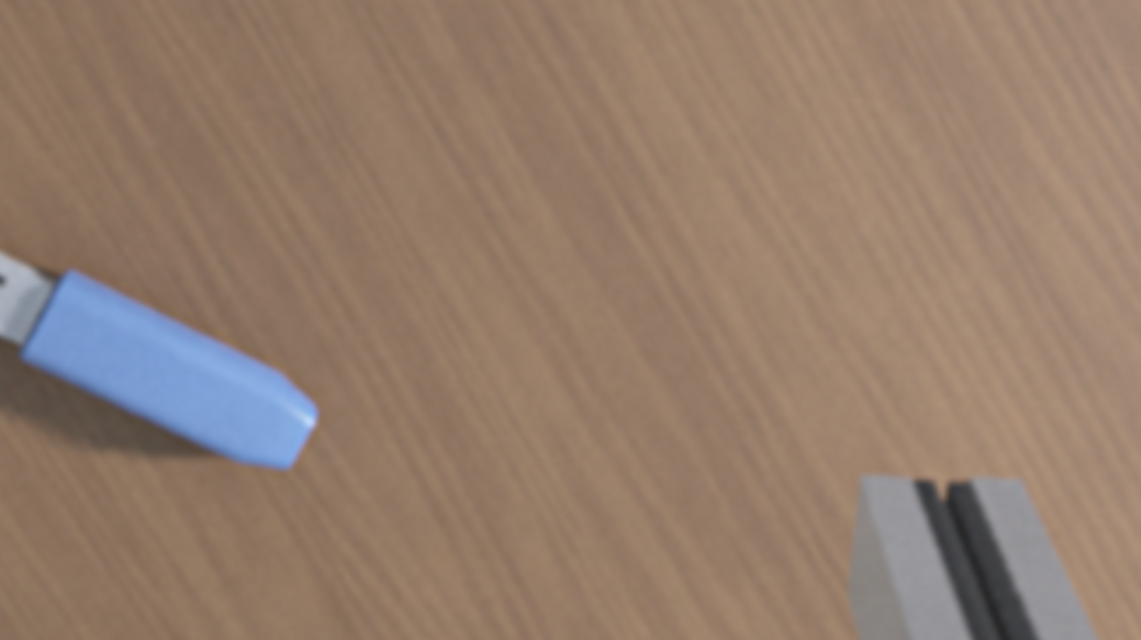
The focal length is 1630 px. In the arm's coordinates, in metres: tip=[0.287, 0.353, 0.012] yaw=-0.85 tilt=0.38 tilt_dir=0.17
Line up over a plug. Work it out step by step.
Plug: at (131, 358)
Spot straight below the gripper: (578, 305)
Gap right in the picture ≈ -0.059 m
Gap up in the picture ≈ -0.004 m
Picture right, in the arm's axes = (cos(yaw), sin(yaw)) = (cos(-0.85), sin(-0.85)) = (0.660, -0.751)
Picture up, in the arm's axes = (-sin(yaw), cos(yaw)) = (0.751, 0.660)
Move = gap right × picture right + gap up × picture up = -0.059 × (0.660, -0.751) + (-0.004) × (0.751, 0.660) = (-0.042, 0.042) m
New position = tip + move = (0.287, 0.353) + (-0.042, 0.042) = (0.245, 0.395) m
Distance to move = √((-0.042)² + 0.042²) = 0.059 m
Already lined up (within 0.02 m)? 0.059 ≥ 0.02, so no
